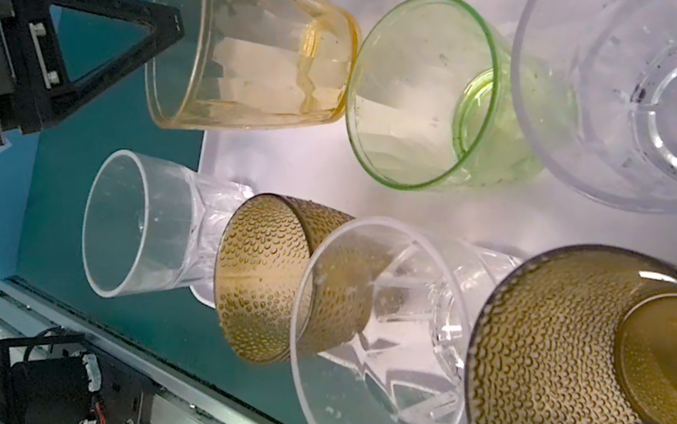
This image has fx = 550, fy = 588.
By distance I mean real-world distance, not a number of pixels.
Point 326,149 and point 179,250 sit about 10.7 centimetres from each other.
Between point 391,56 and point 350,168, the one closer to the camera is point 391,56.
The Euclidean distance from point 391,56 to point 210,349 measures 27.7 centimetres.
